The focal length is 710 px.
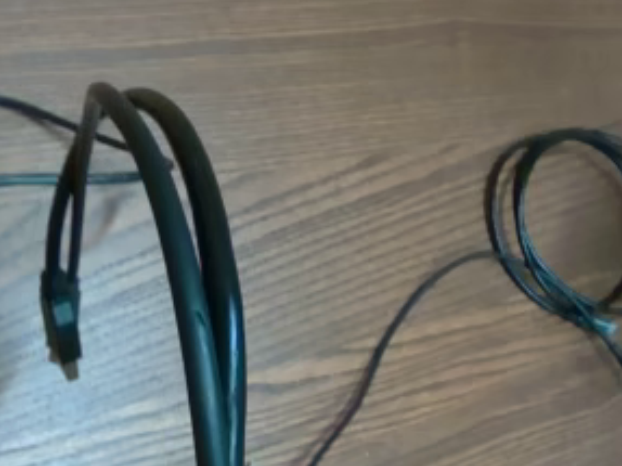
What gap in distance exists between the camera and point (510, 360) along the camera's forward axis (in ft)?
1.63

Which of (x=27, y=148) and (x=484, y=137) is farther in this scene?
(x=484, y=137)

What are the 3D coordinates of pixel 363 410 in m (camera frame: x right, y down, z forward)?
(0.030, 0.108, 0.429)

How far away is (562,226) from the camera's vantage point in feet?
1.86

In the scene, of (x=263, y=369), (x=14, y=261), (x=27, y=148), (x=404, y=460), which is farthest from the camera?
(x=404, y=460)

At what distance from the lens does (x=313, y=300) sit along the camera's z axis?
0.44 meters

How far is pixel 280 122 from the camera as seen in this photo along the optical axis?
468 mm

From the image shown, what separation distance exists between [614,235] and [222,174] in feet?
1.11

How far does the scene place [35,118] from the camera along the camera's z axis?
38.6cm

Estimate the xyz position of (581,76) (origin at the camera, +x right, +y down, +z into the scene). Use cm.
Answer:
(22.9, -13.3, 63.9)

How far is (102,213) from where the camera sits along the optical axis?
15.25 inches

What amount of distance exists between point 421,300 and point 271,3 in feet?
0.75

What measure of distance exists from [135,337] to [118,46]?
0.18 metres

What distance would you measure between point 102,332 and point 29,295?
43 mm

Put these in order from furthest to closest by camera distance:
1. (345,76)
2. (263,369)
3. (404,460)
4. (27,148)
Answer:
(345,76) > (404,460) > (263,369) > (27,148)

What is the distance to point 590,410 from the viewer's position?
0.52m

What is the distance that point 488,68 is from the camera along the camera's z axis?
0.58 m

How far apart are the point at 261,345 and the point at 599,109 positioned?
39.3 centimetres

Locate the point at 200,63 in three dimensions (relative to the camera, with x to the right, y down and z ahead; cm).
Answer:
(-7.2, -10.8, 45.2)

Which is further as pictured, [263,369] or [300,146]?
[300,146]

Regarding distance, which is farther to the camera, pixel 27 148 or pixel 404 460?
pixel 404 460

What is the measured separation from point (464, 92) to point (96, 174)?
30.1 centimetres

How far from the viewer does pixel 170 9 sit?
0.45m
